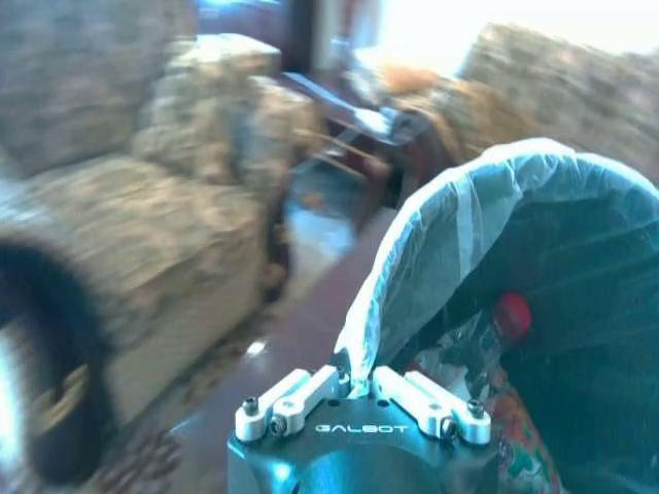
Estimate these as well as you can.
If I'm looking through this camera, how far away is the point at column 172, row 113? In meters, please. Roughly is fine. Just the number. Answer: 1.17
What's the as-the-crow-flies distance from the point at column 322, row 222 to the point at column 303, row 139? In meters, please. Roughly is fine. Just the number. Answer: 0.69
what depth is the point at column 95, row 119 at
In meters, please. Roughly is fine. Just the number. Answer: 1.10
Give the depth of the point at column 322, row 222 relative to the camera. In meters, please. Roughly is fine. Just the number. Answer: 1.84
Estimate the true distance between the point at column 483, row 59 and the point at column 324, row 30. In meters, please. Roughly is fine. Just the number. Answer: 1.27
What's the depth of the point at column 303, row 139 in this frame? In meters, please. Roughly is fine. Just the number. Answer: 1.17
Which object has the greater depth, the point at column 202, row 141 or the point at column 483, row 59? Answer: point at column 483, row 59
